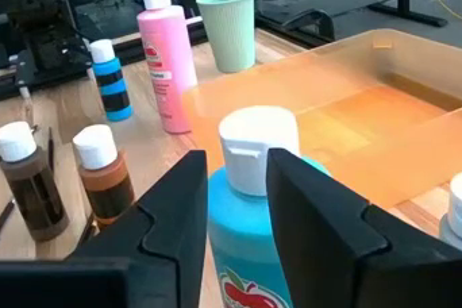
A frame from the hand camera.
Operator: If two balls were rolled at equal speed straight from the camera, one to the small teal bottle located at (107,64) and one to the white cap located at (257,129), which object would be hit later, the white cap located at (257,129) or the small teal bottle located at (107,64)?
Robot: the small teal bottle
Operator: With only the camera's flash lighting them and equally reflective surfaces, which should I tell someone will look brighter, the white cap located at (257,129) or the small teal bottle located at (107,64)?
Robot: the white cap
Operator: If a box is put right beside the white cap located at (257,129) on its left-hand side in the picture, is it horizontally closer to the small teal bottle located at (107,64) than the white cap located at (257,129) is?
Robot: yes
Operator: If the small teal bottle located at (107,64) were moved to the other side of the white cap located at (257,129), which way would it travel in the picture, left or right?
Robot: right
